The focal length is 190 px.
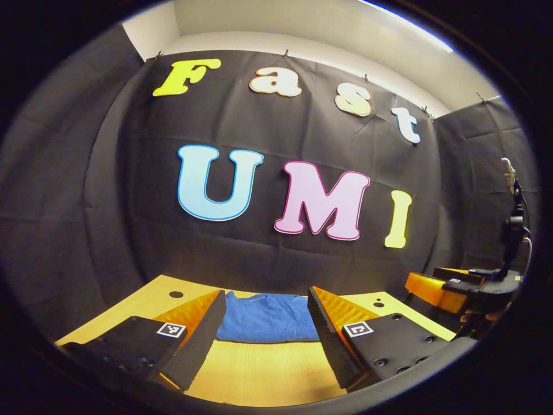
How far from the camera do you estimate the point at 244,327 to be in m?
0.43

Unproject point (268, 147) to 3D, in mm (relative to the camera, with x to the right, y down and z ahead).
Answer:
(-31, -270, 690)

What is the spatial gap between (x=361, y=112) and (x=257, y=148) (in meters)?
0.57

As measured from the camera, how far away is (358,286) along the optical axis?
2.440 ft

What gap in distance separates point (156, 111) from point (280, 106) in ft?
1.95

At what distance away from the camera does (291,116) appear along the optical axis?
696 mm

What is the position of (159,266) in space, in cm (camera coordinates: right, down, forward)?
(-51.8, 29.9, 66.2)

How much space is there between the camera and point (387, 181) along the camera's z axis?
0.74m

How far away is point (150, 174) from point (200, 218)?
32.3cm

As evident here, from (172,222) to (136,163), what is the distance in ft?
1.19

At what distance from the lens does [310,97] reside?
703 millimetres

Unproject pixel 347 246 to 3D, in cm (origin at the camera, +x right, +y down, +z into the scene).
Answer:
(30.4, 18.5, 72.6)

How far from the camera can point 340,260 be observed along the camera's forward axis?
28.60 inches

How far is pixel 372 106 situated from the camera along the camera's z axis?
732 mm

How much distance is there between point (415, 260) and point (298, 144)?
36.46 inches

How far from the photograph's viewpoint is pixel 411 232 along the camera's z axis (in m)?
0.76

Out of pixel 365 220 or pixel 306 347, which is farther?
pixel 365 220

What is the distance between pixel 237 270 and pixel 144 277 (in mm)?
484

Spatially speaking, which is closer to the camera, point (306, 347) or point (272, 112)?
point (306, 347)

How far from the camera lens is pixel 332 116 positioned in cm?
71.2
